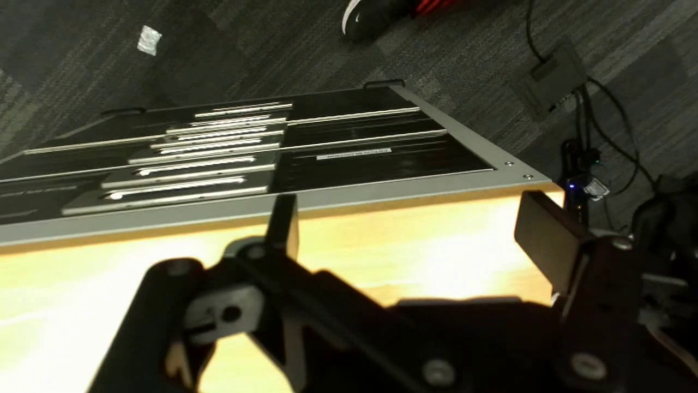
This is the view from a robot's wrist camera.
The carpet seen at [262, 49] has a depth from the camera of 44.3 inches.
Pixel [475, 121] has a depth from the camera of 51.7 inches.
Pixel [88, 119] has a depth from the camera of 46.4 inches.
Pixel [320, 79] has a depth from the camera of 46.0 inches.
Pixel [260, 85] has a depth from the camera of 45.7 inches.
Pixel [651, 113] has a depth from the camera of 55.3 inches.
